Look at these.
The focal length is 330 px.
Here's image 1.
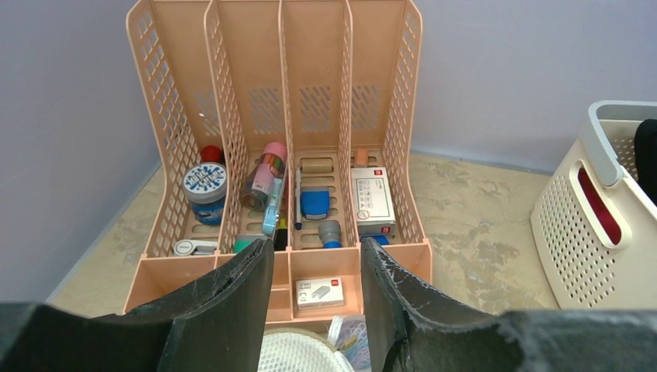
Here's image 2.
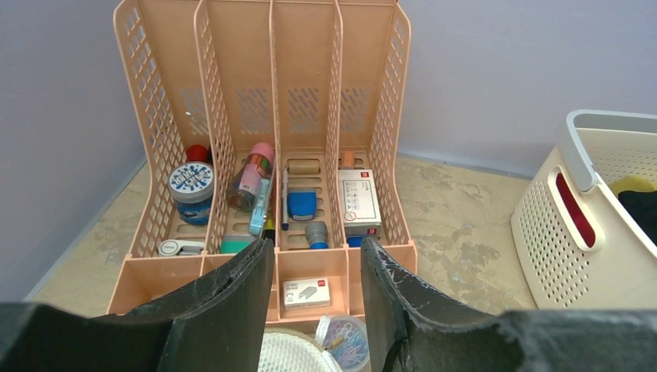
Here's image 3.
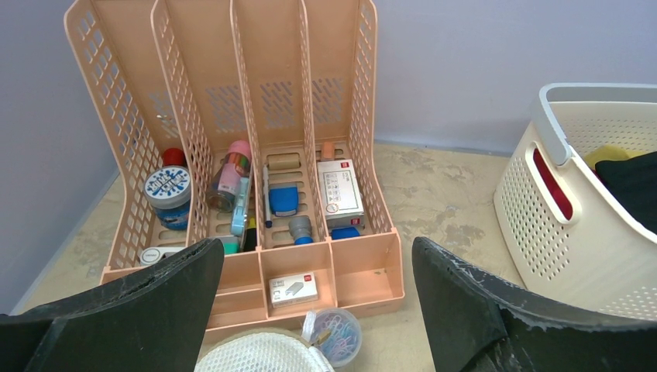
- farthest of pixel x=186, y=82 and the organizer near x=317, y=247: Pixel x=186, y=82
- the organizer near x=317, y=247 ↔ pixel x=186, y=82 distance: 0.286 meters
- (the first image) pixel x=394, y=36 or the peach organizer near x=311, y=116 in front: Pixel x=394, y=36
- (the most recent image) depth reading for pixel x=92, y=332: 0.067 meters
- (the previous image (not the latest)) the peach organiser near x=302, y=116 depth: 0.547 meters
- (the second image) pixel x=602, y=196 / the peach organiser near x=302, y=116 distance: 0.407 meters
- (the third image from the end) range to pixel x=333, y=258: 0.386 meters
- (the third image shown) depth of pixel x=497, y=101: 0.574 meters
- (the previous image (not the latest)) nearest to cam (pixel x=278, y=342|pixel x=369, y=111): Pixel x=278, y=342
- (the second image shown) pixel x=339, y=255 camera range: 0.390 meters
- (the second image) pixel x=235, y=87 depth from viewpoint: 0.495 meters
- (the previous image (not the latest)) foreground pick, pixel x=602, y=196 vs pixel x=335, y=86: Pixel x=602, y=196
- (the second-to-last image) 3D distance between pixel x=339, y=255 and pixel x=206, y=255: 0.148 meters
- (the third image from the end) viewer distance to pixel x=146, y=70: 0.386 meters
